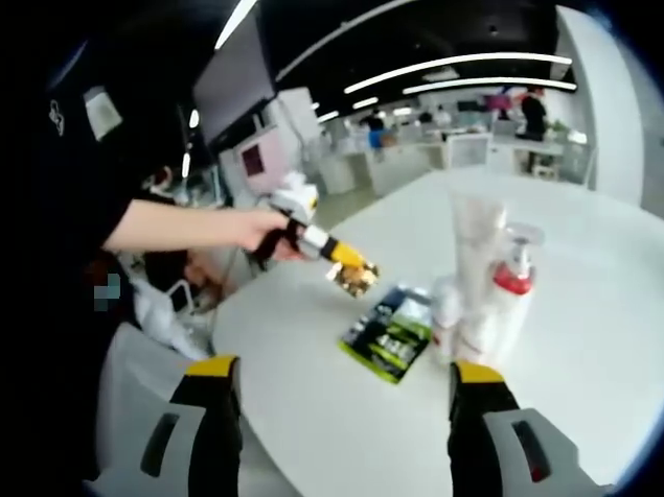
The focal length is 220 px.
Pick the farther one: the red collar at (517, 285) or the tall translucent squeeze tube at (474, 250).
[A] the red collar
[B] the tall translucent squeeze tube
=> B
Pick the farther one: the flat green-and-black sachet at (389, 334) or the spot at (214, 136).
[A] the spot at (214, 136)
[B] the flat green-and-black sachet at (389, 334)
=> A
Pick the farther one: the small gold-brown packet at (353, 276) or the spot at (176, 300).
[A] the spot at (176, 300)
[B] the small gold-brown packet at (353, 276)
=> A
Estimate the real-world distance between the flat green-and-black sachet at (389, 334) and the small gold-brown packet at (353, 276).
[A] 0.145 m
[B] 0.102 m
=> B
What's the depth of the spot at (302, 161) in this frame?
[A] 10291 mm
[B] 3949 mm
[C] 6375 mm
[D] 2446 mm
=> B
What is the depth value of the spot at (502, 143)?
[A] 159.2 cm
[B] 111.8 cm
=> A
